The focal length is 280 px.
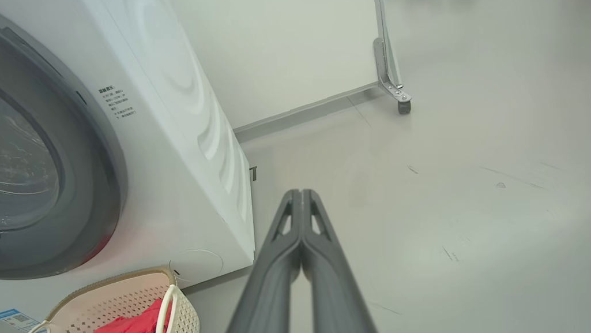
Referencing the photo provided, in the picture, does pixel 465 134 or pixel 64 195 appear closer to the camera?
pixel 64 195

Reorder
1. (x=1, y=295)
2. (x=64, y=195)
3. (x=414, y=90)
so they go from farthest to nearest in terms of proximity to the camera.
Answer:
(x=414, y=90)
(x=1, y=295)
(x=64, y=195)

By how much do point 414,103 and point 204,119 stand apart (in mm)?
718

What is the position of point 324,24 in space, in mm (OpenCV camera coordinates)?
(93, -465, 980)

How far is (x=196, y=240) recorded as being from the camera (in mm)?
556

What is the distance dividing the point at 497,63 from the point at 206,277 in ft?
3.900

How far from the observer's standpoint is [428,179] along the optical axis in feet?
2.308

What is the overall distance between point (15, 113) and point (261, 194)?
60.5 cm

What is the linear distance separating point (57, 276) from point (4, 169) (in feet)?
0.740

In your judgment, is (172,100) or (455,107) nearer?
(172,100)

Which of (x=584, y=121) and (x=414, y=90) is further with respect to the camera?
(x=414, y=90)

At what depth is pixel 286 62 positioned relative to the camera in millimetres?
1029

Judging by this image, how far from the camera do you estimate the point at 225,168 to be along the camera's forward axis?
70.6 cm

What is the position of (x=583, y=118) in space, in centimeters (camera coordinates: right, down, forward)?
(68.2, -11.5, 67.1)

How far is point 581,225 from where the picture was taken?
1.554 ft

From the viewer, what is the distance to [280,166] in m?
0.981

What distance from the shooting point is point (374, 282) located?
533 millimetres

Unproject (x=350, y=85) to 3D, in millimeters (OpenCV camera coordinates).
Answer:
(200, -302, 1100)

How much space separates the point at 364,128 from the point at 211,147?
557 mm

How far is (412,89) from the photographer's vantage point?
110.0 centimetres

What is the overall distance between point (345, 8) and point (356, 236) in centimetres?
74.3

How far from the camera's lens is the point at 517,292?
0.427 m

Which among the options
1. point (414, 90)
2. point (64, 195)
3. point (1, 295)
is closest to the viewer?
point (64, 195)
